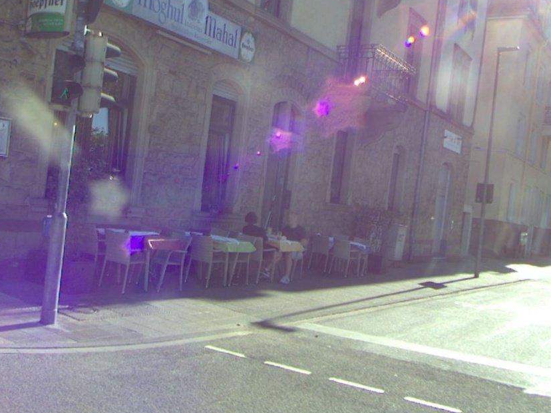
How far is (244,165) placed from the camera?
13370 mm

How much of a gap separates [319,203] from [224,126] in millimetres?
4234

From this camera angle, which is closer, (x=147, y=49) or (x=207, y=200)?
(x=147, y=49)

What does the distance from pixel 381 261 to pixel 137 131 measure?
345 inches

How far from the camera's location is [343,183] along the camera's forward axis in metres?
18.1

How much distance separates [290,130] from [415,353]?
801 cm

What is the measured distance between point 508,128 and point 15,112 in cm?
2881

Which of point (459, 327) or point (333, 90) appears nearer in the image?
point (459, 327)

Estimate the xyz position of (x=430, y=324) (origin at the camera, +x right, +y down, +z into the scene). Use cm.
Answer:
(240, 179, 1081)

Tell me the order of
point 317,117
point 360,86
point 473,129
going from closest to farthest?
1. point 317,117
2. point 360,86
3. point 473,129

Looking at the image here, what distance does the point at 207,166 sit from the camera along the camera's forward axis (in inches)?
579

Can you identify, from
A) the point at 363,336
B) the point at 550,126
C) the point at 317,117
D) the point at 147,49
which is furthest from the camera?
the point at 550,126

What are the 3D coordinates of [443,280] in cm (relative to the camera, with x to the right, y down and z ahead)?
(453, 196, 1881)

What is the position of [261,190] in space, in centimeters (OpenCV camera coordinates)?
(-32, -33, 1407)

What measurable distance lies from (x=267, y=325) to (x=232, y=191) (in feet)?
15.8

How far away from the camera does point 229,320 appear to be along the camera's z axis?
8.68 m

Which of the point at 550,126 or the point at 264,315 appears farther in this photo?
the point at 550,126

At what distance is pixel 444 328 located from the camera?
1057cm

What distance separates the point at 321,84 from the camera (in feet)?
52.4

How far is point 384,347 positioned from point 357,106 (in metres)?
8.72

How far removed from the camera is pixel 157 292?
963 centimetres

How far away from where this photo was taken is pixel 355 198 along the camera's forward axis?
18.4 meters

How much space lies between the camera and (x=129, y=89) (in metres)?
10.6
